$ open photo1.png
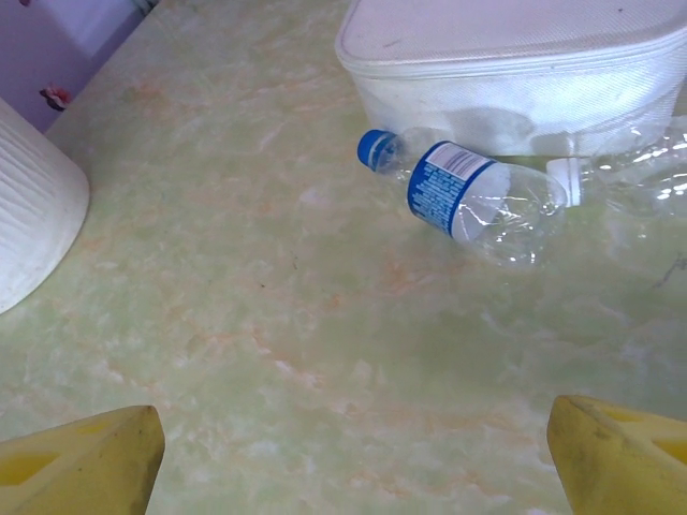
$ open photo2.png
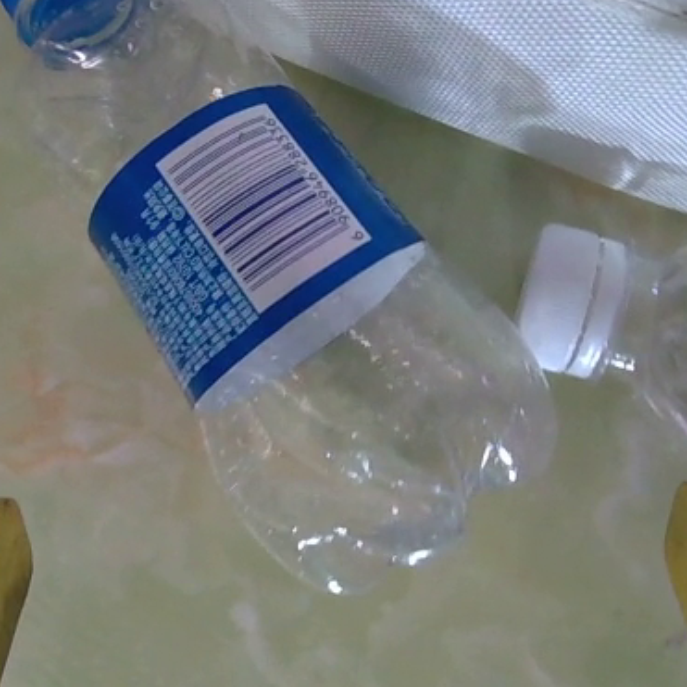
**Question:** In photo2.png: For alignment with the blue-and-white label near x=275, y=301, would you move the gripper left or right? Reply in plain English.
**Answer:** To line up with the blue-and-white label near x=275, y=301, the gripper must shift left.

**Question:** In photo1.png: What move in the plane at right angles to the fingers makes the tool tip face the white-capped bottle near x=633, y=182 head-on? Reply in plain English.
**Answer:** Depth aside, aligning with the white-capped bottle near x=633, y=182 needs a move of 19.1 cm to the right and 0.2 cm up.

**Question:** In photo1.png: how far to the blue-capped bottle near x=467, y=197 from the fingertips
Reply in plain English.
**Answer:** The blue-capped bottle near x=467, y=197 sits 18.9 cm from the gripper's fingertips.

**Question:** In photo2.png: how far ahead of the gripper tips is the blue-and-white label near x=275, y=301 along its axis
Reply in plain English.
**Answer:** The approach depth from the fingertips to the blue-and-white label near x=275, y=301 is about 3.8 cm.

